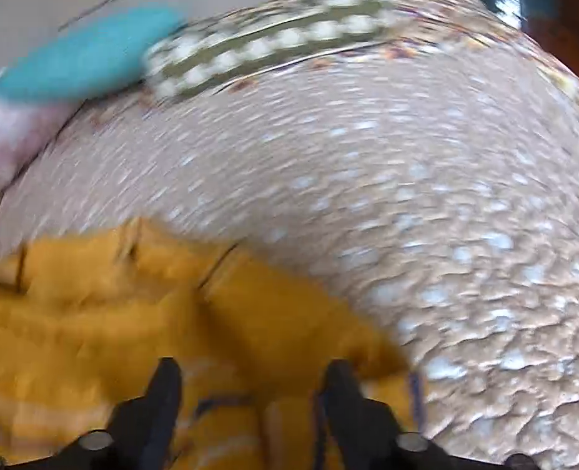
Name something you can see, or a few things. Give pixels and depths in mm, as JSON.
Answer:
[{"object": "mustard-yellow striped sweater", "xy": [108, 337], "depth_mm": 217}, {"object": "speckled bedspread", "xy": [508, 274], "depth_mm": 206}]

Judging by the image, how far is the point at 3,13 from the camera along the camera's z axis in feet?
4.347

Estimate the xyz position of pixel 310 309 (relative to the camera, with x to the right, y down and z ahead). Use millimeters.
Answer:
(11, 39, 196)

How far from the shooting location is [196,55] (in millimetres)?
537

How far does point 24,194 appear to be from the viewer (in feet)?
1.698

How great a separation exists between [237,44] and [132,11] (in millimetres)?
241

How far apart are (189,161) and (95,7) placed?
1.973 metres

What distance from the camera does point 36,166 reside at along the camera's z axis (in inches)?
23.39

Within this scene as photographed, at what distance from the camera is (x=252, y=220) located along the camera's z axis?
307mm

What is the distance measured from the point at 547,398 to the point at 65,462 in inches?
7.90

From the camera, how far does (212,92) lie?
55.2 cm

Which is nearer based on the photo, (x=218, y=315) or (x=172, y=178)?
(x=218, y=315)

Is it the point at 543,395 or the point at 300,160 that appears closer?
the point at 543,395

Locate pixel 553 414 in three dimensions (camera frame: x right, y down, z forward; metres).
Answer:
(0.133, 0.083, 0.140)

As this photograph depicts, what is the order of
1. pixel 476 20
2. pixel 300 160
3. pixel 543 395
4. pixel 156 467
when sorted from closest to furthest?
pixel 156 467
pixel 543 395
pixel 300 160
pixel 476 20

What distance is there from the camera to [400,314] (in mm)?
211

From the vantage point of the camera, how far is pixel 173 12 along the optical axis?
573 millimetres

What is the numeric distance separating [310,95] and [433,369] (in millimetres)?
363
